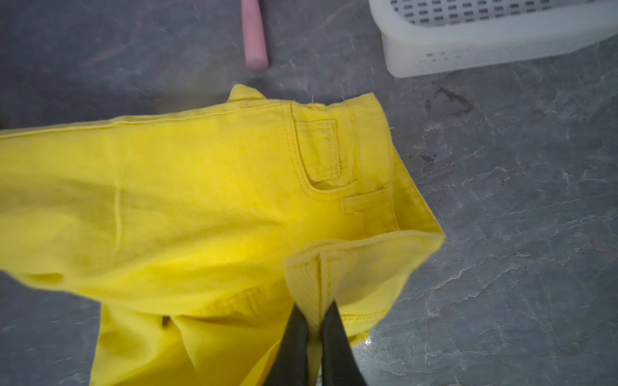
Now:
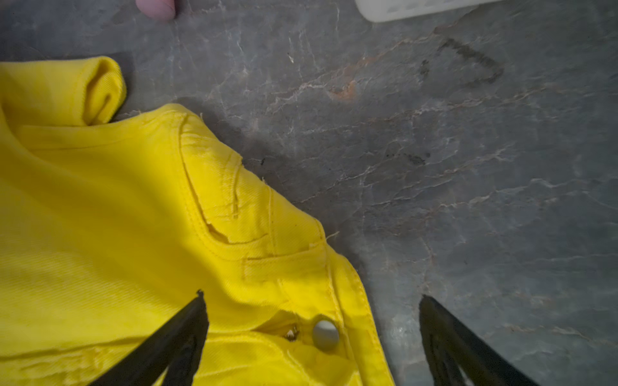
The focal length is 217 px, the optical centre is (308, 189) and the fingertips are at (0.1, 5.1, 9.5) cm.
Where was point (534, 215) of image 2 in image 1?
[499, 188]
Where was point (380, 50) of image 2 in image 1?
[401, 93]
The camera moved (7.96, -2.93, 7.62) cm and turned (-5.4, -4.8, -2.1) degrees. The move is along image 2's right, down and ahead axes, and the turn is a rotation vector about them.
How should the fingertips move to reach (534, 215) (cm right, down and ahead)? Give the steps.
Same point in image 1: (499, 188)
Lens distortion: small
Corrected for the turn = (499, 188) rotated by (5.4, 4.8, 2.1) degrees = (535, 175)
Disparity in y = 175 - 215 = -40 px
Pixels from centre = 175 - 189 = -14 px
Depth = (focal length × move down - pixels from centre × move ahead) / disparity = (217 × (-2.93) - (-14) × 7.62) / (-40) = (-635.81 - (-106.68)) / (-40) = -529.13 / (-40) = 13.2 cm
Right of the camera = (x - centre x) × depth / focal length = (534 - 308) × 13.2 / 217 = 13.7 cm
Down from the camera = (y - centre y) × depth / focal length = (215 - 189) × 13.2 / 217 = 1.6 cm
Offset = (right, down, depth) - fingertips = (13.7, 1.6, 13.2) - (0.1, 5.1, 9.5) = (13.6, -3.5, 3.7) cm
Would closing now pinch that exact spot? no
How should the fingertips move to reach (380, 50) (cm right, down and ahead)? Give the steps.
Same point in image 1: (401, 93)
Lens distortion: small
Corrected for the turn = (401, 93) rotated by (5.4, 4.8, 2.1) degrees = (433, 67)
Disparity in x = 433 - 380 = 53 px
Pixels from centre = 433 - 308 = 125 px
Depth = (focal length × move right - pixels from centre × move ahead) / disparity = (217 × 7.96 - 125 × 7.62) / 53 = (1727.32 - 952.5) / 53 = 774.82 / 53 = 14.6 cm
Right of the camera ≈ 4.9 cm
Down from the camera ≈ -8.7 cm
Offset = (right, down, depth) - fingertips = (4.9, -8.7, 14.6) - (0.1, 5.1, 9.5) = (4.8, -13.8, 5.1) cm
Would closing now pinch that exact spot? no
